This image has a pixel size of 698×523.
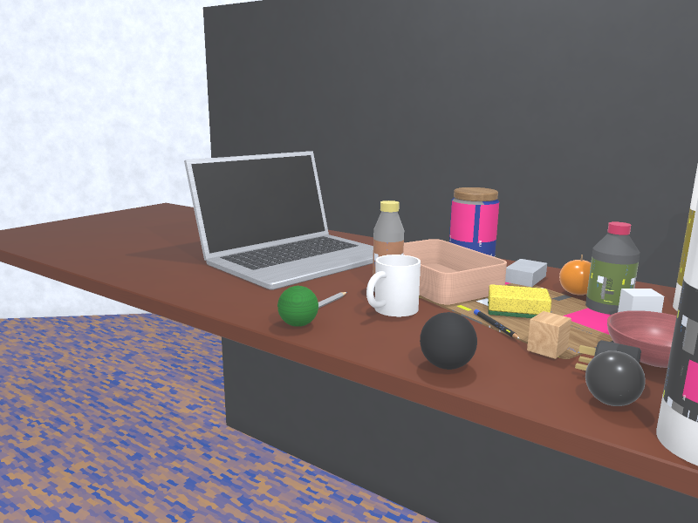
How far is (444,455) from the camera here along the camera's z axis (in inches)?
62.31

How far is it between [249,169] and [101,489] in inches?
48.24

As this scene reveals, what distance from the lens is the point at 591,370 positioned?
59.1cm

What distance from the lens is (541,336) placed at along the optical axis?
2.302 feet

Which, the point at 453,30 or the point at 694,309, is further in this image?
the point at 453,30

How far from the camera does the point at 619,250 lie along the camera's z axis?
2.697 ft

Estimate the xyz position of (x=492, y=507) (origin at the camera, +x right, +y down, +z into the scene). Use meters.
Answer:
(0.385, 0.661, 1.530)

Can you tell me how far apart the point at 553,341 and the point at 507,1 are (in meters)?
0.85

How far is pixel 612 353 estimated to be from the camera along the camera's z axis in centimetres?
58.8

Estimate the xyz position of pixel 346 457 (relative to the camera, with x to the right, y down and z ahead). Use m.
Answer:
(-0.007, 0.619, 1.803)

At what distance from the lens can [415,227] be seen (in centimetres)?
147.6

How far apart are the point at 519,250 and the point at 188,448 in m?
1.34

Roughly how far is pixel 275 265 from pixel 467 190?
0.39 metres

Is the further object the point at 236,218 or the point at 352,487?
the point at 352,487

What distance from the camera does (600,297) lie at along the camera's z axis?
0.85 metres

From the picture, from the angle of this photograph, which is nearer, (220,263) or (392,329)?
(392,329)

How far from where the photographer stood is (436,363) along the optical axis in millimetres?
656
